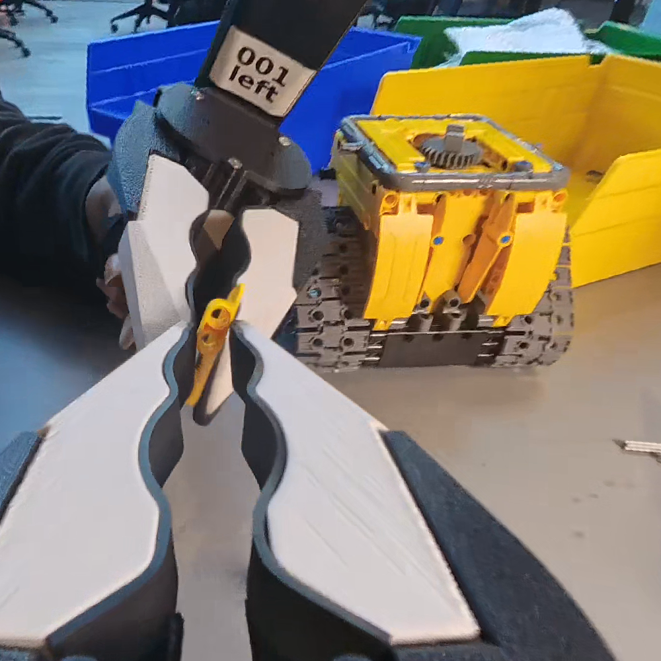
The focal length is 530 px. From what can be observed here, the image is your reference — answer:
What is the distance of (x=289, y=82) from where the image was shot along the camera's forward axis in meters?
0.24

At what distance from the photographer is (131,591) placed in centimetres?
6.1

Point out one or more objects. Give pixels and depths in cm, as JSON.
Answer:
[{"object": "grey table", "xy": [547, 431], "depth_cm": 30.3}, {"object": "blue bin", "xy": [155, 67], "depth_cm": 56.4}]

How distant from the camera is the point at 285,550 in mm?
71

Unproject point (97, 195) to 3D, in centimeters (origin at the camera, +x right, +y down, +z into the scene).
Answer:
(-13.5, -7.6, 29.0)

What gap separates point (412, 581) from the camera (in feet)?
0.23

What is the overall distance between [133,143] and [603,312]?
339 millimetres

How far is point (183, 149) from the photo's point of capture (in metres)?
0.21

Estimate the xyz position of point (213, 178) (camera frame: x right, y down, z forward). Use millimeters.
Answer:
(-51, -62, 220)

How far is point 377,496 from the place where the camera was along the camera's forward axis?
83 millimetres

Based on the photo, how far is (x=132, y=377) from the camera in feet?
0.34

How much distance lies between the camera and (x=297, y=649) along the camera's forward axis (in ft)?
0.23
